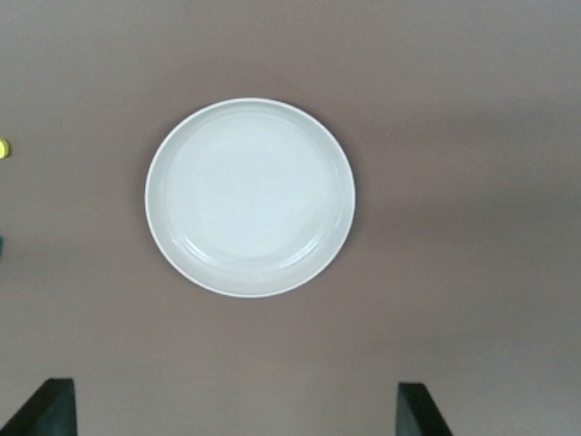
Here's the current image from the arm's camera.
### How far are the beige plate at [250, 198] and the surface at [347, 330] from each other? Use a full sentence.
distance from the beige plate at [250, 198] to the surface at [347, 330] is roughly 18.5 cm

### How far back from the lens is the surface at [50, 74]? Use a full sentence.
Along the camera's viewing axis, the surface at [50, 74] is 48.5 cm out.

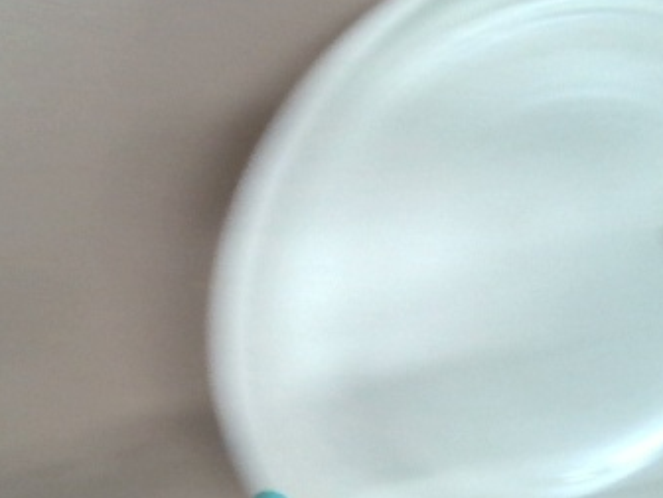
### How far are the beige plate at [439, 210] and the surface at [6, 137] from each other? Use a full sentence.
distance from the beige plate at [439, 210] to the surface at [6, 137] is roughly 11.3 cm

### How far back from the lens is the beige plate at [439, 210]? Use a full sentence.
Along the camera's viewing axis, the beige plate at [439, 210] is 20.5 cm out.

